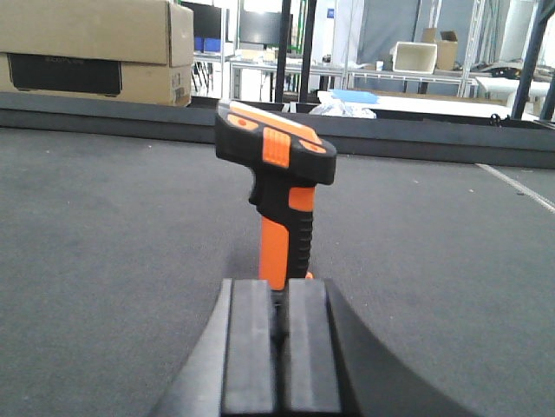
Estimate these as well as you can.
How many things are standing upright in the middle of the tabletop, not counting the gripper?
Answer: There is just one.
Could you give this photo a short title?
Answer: Orange-and-black handheld device on a dark surface
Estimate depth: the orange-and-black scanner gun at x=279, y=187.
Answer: 34.3 centimeters
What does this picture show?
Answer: A gripper points toward an orange-and-black, gun-shaped handheld device standing on a dark grey surface, with a cardboard box and cluttered shelves behind it.
